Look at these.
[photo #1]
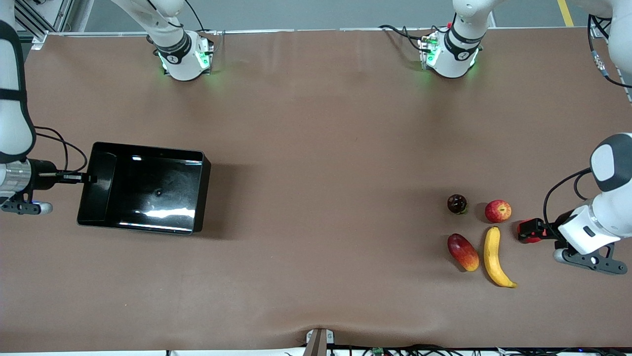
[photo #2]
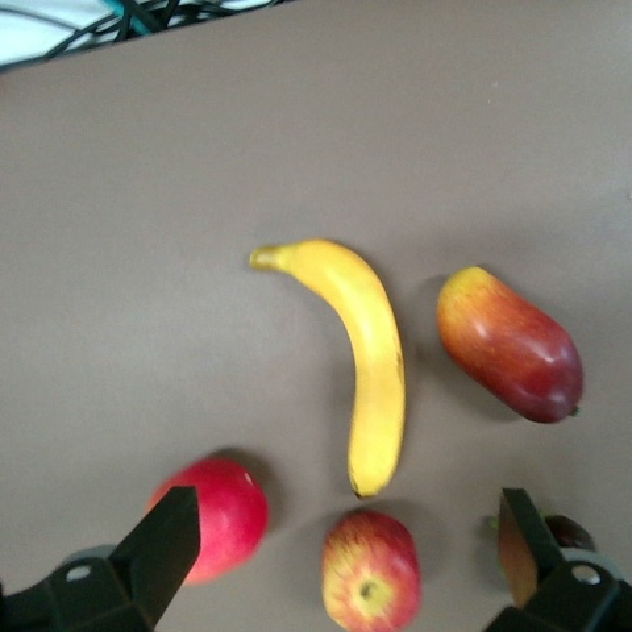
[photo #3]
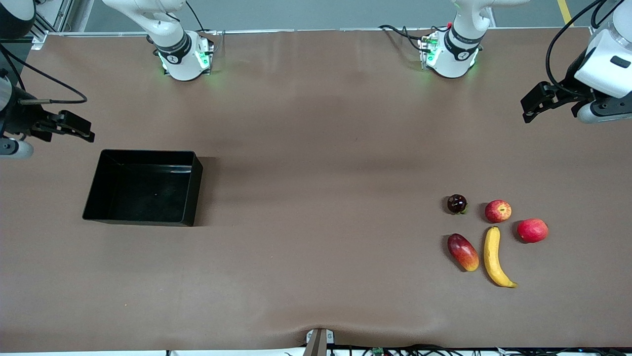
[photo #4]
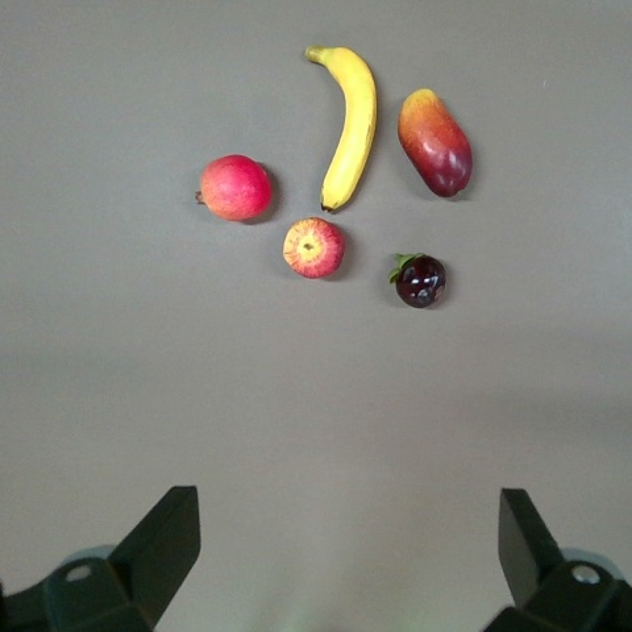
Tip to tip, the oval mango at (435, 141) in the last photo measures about 4.6 inches.
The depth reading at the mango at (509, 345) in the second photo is 12.7 inches.
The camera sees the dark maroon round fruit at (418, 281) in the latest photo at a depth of 22.7 inches.
